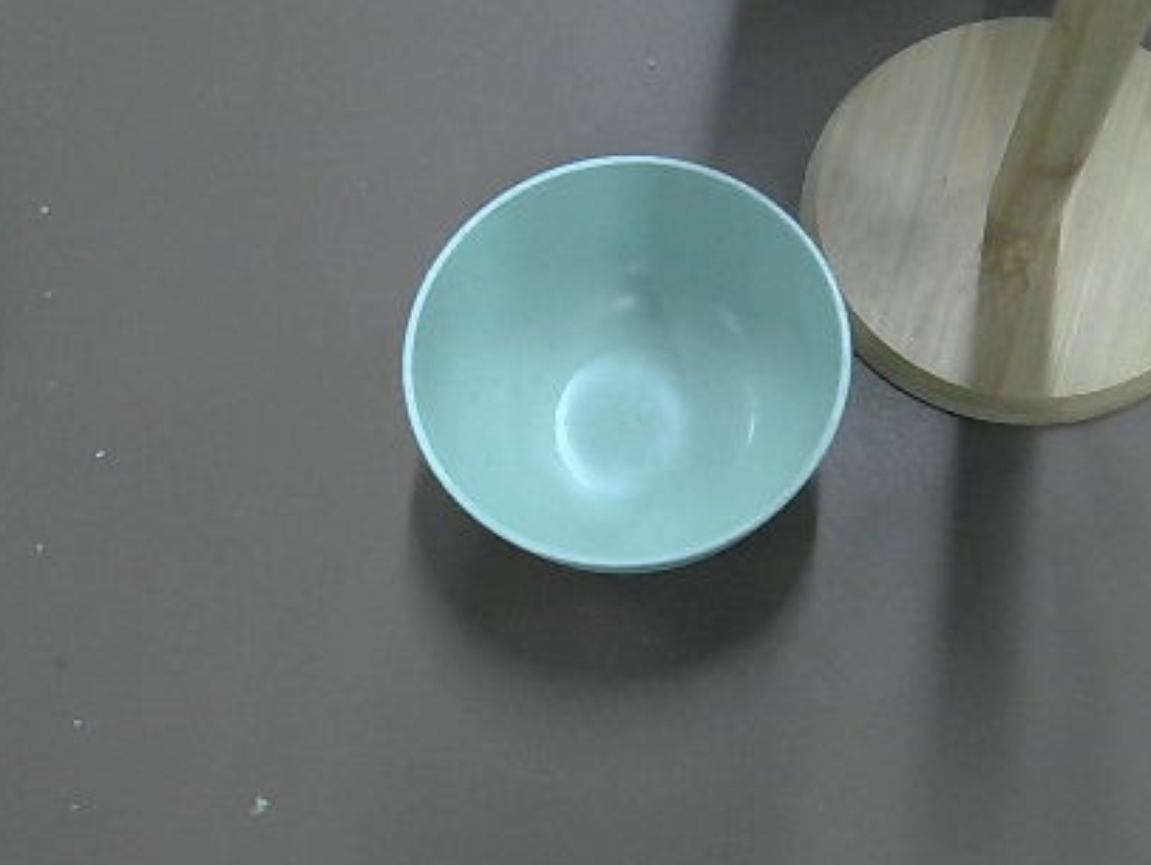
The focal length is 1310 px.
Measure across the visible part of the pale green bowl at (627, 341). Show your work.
True span ≈ 13.2 cm
Edges: (403, 363), (849, 363)
Apparent span = 849 − 403 = 446 px
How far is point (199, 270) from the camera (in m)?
0.470
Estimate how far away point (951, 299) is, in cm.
43.4
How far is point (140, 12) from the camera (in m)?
0.501
